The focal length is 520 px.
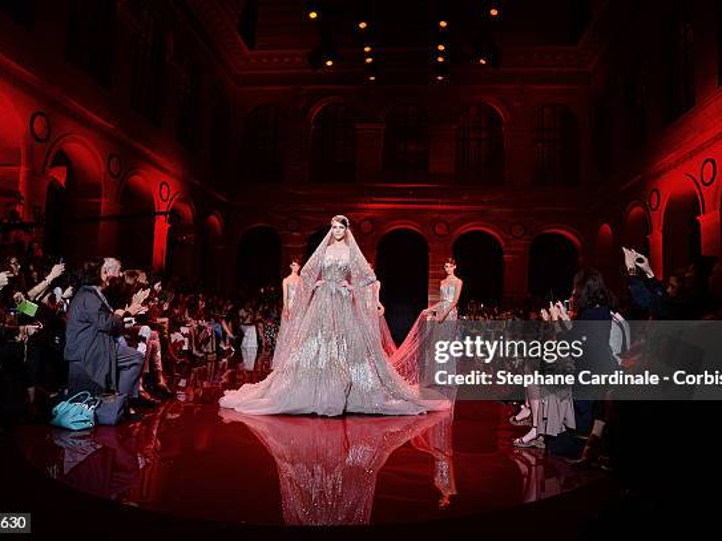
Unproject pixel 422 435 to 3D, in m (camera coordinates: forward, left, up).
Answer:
(4.62, -0.54, -1.47)

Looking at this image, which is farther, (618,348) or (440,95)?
(440,95)

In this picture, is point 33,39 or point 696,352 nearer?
point 696,352

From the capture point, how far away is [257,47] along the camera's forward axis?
1835 cm

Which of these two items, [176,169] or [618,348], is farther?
[176,169]

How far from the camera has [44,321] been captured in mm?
5700

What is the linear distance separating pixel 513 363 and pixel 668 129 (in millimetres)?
6140

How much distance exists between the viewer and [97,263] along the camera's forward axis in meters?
4.85

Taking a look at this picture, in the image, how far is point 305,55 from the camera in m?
18.1

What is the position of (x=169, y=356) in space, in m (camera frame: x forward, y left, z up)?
(8.64, 3.25, -1.46)

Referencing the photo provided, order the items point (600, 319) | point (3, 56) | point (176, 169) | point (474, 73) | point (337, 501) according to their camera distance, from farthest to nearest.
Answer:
1. point (474, 73)
2. point (176, 169)
3. point (3, 56)
4. point (600, 319)
5. point (337, 501)

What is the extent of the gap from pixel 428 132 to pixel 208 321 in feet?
34.5

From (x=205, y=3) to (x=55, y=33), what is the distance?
6298 millimetres

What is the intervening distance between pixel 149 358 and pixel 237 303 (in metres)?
8.39

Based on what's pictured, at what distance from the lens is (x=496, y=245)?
61.3 ft

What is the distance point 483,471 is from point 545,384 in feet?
3.28

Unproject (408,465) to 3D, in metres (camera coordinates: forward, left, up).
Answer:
(3.60, -0.33, -1.36)

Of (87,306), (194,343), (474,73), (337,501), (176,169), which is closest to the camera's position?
(337,501)

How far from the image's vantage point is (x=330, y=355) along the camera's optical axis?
5.34 m

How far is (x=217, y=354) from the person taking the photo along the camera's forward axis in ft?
40.5

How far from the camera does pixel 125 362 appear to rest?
17.5 ft

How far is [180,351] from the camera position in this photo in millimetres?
10008

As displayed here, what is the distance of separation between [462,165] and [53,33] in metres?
13.1
